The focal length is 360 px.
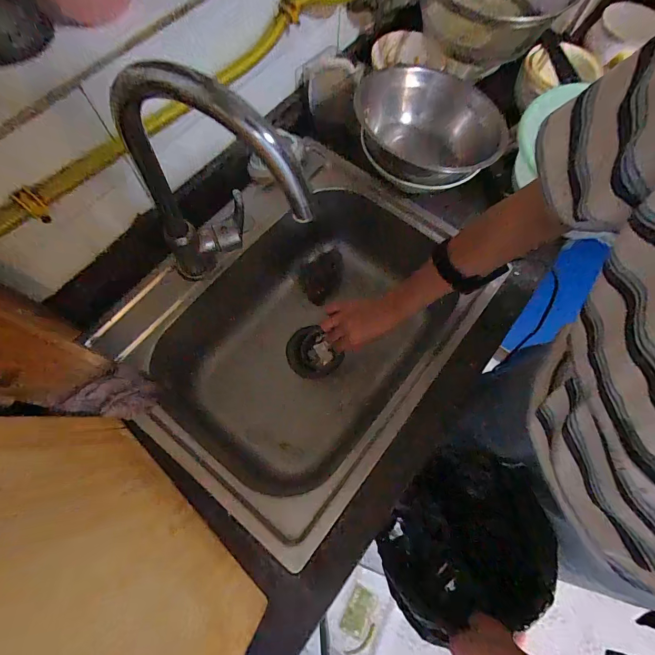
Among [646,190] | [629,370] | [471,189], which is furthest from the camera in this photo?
[471,189]

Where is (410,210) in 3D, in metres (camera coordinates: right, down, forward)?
(0.143, -0.203, 0.618)

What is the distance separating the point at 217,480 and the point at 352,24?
0.760 meters

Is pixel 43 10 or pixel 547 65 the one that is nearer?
pixel 43 10

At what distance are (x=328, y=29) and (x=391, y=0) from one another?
0.466 ft

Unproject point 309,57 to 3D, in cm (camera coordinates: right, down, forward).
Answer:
(-2.8, -43.5, 57.5)

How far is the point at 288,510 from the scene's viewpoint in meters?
0.452

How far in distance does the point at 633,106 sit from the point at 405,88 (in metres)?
0.417

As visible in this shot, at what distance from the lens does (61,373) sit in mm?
425

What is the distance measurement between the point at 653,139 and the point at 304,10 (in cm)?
50.7

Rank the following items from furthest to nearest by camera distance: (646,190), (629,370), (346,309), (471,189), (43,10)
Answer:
(471,189)
(346,309)
(43,10)
(629,370)
(646,190)

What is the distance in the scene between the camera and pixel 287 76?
581 millimetres

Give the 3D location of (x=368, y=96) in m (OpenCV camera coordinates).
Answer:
(0.063, -0.358, 0.553)

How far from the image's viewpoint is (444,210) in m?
0.631

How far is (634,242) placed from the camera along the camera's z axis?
24.4 centimetres

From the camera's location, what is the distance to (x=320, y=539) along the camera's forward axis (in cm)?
43.0

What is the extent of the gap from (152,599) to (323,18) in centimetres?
76.3

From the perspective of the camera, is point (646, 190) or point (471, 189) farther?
point (471, 189)

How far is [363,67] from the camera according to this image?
60.5 centimetres

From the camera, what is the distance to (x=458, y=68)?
0.619m

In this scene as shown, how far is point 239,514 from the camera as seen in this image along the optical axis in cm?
44.2

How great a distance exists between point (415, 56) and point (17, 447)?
84.0cm

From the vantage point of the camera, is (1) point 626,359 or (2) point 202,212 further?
(2) point 202,212
